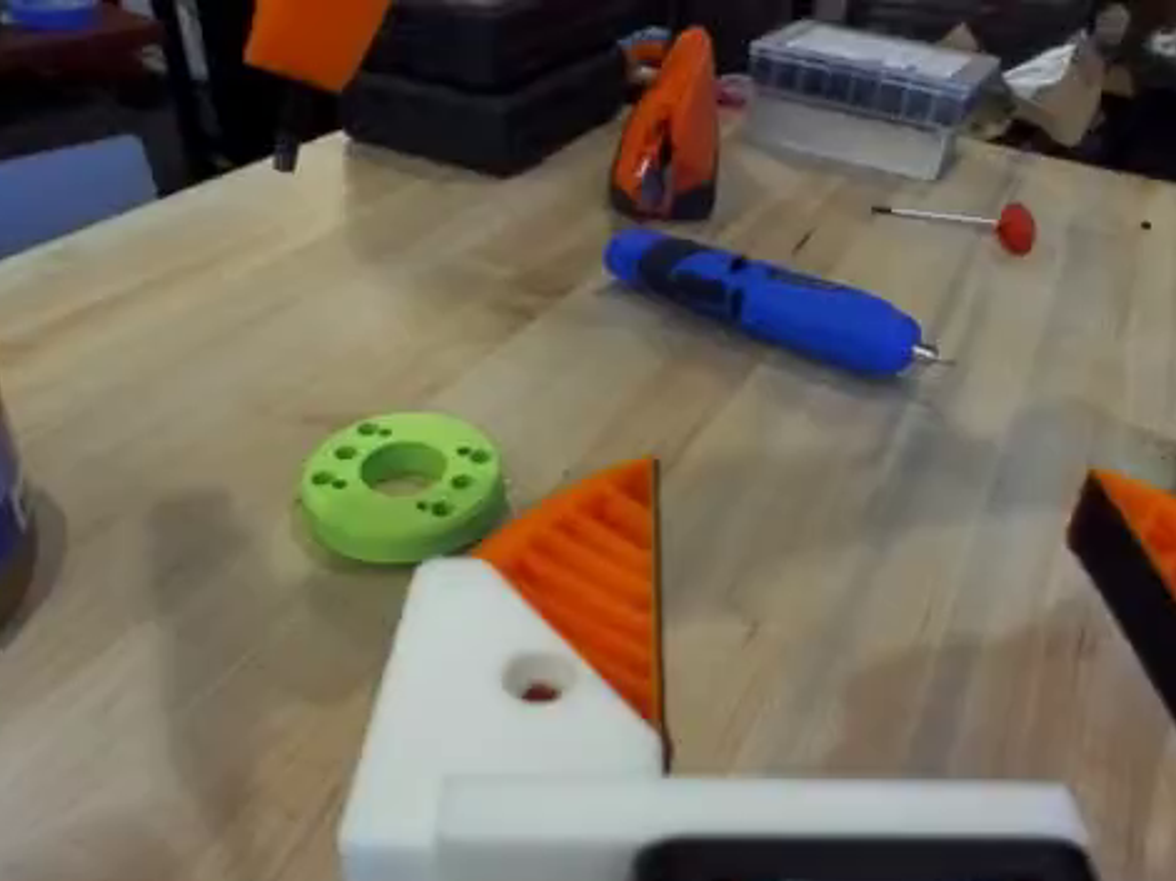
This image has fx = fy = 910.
**Before I do anything, I need to know how wide the screwdriver at (797,310) is. (in centimeters) Say it as you would aloud.**
four centimetres

**Before I do anything, I need to know how wide the green disc at (403,487) is. (in centimeters) Say it as you would aloud.**
nine centimetres

**Distance between the green disc at (403,487) and the screwdriver at (797,310) please
(in centimeters) Say it as you would aloud.**
twenty-five centimetres

**The length of the screwdriver at (797,310) is what (centimeters)? Say it as you would aloud.**
twenty-two centimetres

